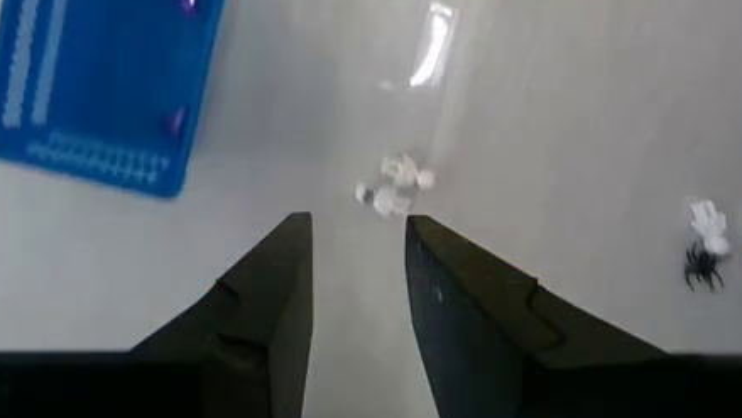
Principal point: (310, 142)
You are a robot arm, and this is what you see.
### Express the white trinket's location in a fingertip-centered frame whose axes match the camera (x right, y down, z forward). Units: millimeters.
(40, 17, 242)

